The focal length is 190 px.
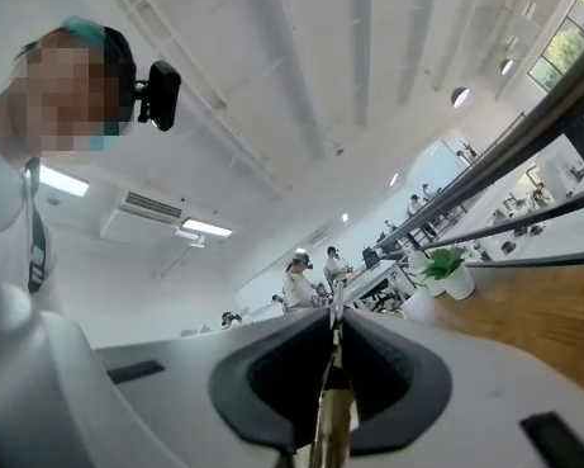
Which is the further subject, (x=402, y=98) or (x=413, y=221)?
(x=402, y=98)

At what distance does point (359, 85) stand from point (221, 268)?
5811mm

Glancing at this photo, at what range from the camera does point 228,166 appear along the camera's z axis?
341.5cm

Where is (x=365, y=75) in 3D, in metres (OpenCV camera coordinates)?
(1.333, -3.169, 2.877)

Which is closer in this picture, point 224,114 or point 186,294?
point 224,114

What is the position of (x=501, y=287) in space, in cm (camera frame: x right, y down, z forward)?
(51.8, 15.6, 30.6)

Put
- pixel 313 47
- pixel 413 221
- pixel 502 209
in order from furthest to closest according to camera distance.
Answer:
1. pixel 502 209
2. pixel 313 47
3. pixel 413 221

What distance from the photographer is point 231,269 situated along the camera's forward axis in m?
5.431

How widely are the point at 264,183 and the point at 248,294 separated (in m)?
3.121

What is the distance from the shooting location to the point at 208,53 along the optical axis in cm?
167.3

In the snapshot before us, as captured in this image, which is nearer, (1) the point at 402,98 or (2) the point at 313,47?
(2) the point at 313,47

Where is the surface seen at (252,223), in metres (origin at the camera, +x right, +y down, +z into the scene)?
(-1.058, -0.264, 5.214)

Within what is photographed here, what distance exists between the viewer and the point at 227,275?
18.002 feet

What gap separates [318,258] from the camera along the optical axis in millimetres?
5021

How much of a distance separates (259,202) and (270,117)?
7.339 feet

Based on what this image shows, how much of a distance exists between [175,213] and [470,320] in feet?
10.376

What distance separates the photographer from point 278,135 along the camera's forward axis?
11.107ft

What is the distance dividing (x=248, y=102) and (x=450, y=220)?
4.887 meters

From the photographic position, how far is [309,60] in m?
2.326

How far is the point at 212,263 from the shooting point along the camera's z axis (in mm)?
5333

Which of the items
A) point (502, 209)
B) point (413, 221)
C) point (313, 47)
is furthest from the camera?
point (502, 209)

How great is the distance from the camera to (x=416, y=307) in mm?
641

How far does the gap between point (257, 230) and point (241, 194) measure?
1.218 meters
